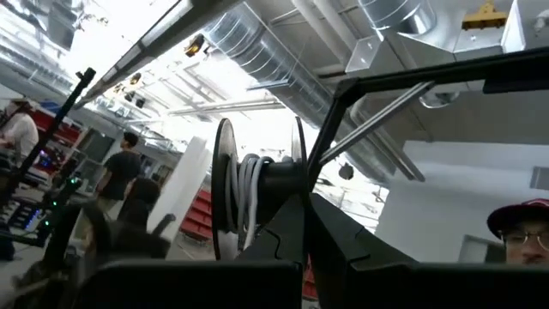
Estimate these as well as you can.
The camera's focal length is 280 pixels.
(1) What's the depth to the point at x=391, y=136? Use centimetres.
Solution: It's about 321.4 centimetres away.
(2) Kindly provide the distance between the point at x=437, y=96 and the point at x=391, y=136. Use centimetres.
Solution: Around 126.5 centimetres, point to point.
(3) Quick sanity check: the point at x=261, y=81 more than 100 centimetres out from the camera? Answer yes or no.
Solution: yes
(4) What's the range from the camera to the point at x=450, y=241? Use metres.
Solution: Roughly 2.878 metres from the viewpoint.
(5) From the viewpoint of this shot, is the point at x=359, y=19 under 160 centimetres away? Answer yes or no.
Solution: no
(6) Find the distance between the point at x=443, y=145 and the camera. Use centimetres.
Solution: 337.5 centimetres or so.
